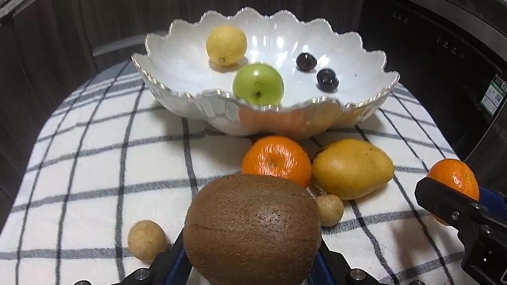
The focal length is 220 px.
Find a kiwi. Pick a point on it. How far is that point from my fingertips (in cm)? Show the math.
Where the fingertips would meet: at (249, 233), depth ≈ 13.1 cm
Kiwi: at (252, 233), depth ≈ 7.6 cm
Ahead = object depth − fingertip depth = 7.6 − 13.1 = -5.5 cm
Right of the fingertips ≈ 0.1 cm
Down from the fingertips ≈ -1.5 cm
Straight-line distance = √(ahead² + right² + down²) = √((-5.5)² + 0.1² + (-1.5)²) = 5.7 cm
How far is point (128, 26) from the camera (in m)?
0.536
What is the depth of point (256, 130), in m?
0.157
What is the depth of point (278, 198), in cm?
8.3
